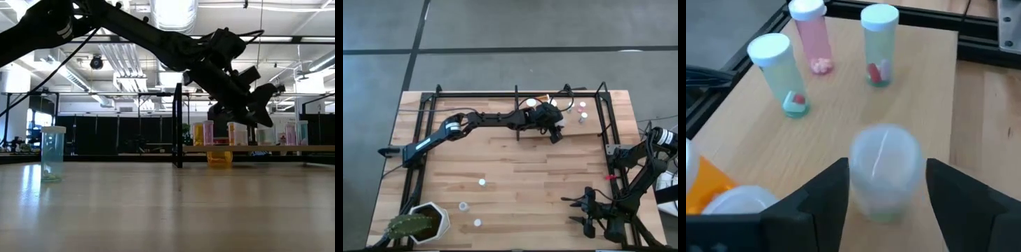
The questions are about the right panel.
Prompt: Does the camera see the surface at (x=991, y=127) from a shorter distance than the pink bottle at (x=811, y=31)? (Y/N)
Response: N

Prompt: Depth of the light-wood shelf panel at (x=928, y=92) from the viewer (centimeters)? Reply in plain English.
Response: From where the picture was taken, the light-wood shelf panel at (x=928, y=92) is about 19.0 centimeters away.

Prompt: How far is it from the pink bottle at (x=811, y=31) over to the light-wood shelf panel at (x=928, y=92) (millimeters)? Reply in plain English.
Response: The light-wood shelf panel at (x=928, y=92) lies at a distance from the pink bottle at (x=811, y=31) of about 108 millimeters.

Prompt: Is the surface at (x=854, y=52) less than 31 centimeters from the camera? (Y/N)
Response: Y

